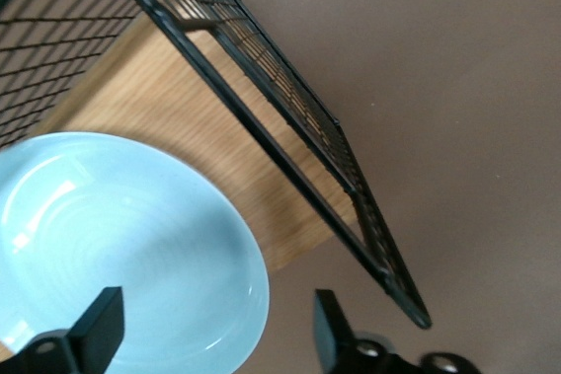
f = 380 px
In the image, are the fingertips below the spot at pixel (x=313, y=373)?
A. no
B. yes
A
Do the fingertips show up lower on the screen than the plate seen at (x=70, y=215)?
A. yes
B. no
A
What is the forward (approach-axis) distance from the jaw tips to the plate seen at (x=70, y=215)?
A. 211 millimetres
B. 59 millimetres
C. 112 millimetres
B
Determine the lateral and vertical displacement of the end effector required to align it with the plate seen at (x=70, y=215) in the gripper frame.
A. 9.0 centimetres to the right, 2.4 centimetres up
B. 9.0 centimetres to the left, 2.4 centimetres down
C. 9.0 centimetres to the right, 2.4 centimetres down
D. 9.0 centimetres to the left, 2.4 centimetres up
D
